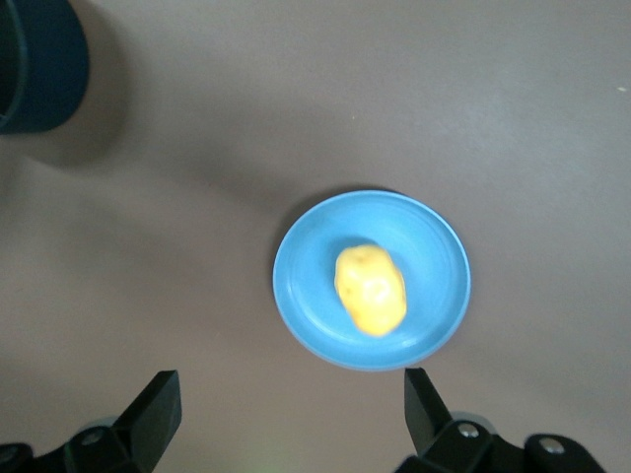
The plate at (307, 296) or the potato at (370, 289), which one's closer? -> the potato
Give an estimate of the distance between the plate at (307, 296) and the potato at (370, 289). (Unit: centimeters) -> around 8.5 centimeters
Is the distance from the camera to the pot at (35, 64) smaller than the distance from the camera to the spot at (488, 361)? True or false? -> true
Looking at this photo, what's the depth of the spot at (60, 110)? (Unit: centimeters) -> around 36.2 centimeters
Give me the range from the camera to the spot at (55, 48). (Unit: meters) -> around 0.325 meters
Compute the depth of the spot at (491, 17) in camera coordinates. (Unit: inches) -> around 12.6 inches
